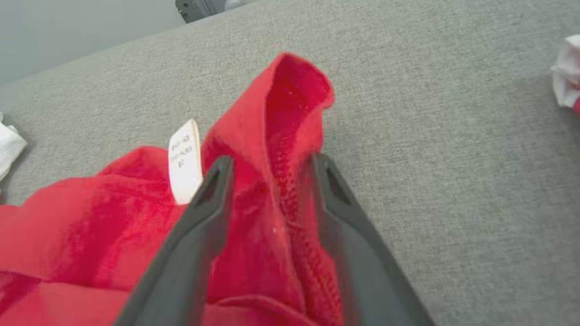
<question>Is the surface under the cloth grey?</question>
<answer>Yes, the surface is grey.</answer>
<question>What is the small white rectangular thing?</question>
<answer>A tag or label.</answer>
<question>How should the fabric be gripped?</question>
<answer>Pinch a raised fold gently.</answer>
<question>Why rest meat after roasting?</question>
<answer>Resting helps the meat keep its juices when it is cut.</answer>
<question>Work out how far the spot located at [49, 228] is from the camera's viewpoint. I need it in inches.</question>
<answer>About 5.5 inches</answer>
